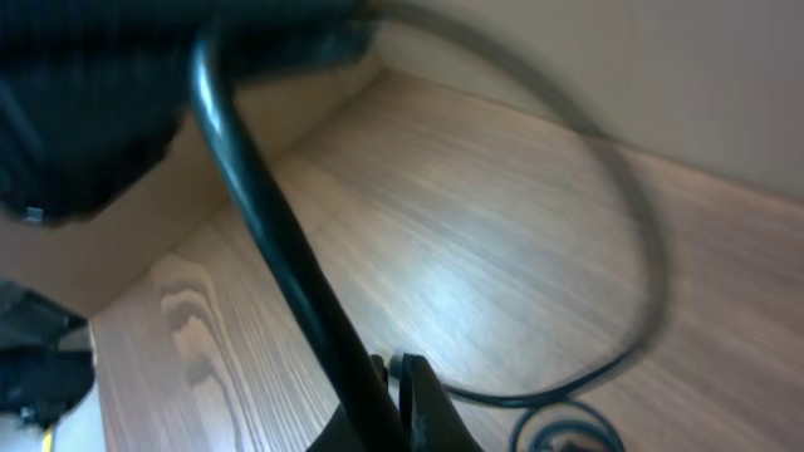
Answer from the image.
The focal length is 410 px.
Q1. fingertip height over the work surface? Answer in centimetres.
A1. 35.2 cm

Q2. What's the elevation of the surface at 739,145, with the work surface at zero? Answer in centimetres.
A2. 5.2 cm

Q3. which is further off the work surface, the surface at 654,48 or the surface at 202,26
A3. the surface at 202,26

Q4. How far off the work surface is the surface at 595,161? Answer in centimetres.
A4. 0.0 cm

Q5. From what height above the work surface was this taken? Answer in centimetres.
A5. 44.1 cm

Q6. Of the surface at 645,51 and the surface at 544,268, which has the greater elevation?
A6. the surface at 645,51

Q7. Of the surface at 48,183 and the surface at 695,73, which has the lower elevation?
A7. the surface at 695,73

